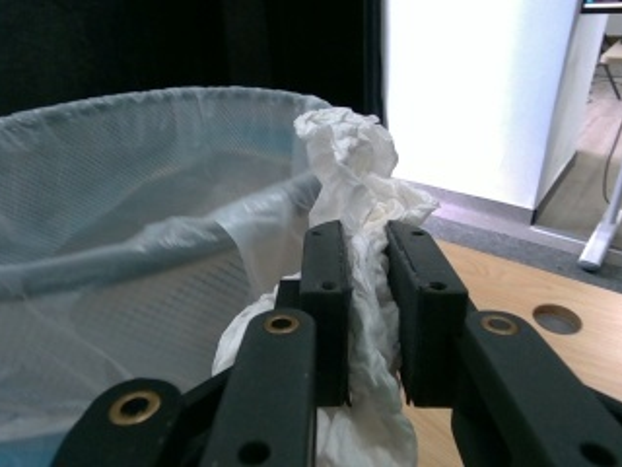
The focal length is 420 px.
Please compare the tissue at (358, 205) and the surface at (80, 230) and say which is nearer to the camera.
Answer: the tissue at (358, 205)
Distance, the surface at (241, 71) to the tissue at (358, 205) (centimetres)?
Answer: 146.8 cm
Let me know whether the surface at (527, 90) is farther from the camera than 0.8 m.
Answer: yes
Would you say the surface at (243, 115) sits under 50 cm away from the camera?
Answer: yes
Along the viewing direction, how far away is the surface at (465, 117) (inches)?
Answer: 67.1 in
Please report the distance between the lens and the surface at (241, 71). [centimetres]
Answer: 146.4 cm
